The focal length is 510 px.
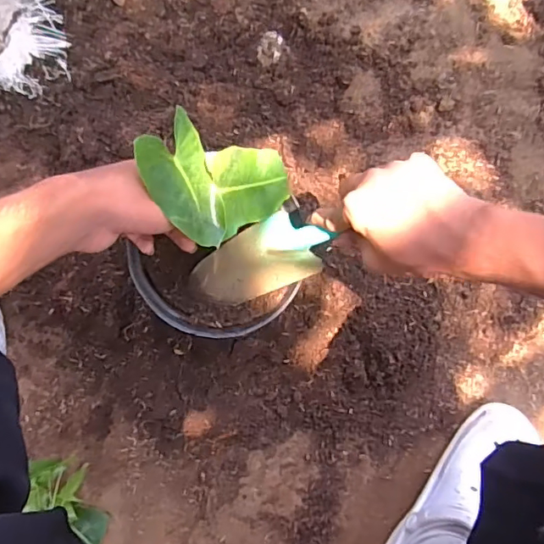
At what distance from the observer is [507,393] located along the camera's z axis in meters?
0.65

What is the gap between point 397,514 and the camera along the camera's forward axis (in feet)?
2.05

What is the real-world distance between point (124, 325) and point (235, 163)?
257 mm

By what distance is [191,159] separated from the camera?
1.222 ft

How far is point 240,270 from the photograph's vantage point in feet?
1.69

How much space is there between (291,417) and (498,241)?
0.37 meters

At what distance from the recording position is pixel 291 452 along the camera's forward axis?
62.8 centimetres

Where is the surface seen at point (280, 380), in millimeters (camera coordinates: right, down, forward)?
(9, 134, 632)

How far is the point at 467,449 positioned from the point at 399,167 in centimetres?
36.3

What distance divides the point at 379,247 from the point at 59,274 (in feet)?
1.41

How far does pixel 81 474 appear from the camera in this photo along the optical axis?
594 mm

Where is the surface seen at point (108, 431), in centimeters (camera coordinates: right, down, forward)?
(-20.0, 19.6, 62.1)

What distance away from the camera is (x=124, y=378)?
0.63 meters

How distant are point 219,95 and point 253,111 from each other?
0.161 feet

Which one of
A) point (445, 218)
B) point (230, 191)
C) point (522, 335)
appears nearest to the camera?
point (445, 218)

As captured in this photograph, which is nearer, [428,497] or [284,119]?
[428,497]

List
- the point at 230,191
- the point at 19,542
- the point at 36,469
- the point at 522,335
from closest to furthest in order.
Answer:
the point at 19,542, the point at 230,191, the point at 36,469, the point at 522,335

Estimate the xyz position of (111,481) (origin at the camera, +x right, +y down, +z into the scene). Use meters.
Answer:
(-0.194, 0.253, 0.611)

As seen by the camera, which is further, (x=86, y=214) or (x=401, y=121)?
(x=401, y=121)

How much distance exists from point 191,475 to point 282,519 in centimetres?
11.9

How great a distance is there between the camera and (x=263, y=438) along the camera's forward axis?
24.49 inches

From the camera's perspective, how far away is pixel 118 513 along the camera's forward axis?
0.60m

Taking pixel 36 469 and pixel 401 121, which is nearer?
pixel 36 469
